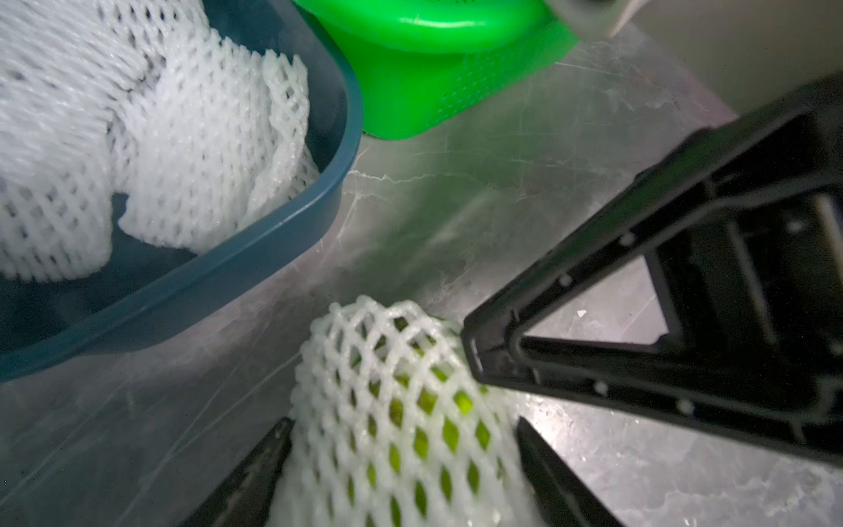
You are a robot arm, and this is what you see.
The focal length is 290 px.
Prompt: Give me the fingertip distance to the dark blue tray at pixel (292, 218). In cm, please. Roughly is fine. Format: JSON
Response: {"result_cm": 8}

